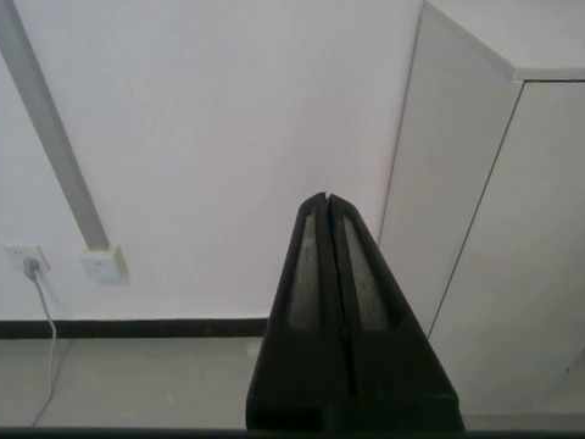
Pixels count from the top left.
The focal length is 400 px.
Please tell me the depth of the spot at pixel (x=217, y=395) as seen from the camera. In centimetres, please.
84.1 centimetres.
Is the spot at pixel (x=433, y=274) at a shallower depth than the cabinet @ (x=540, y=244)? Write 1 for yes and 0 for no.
0
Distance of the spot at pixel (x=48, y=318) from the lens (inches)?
The depth is 34.3 inches.
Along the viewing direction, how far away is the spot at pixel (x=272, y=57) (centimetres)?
Its depth is about 55.1 centimetres.
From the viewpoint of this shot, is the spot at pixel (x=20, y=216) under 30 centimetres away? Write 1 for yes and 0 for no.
0
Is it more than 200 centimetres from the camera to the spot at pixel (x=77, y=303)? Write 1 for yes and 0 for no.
0
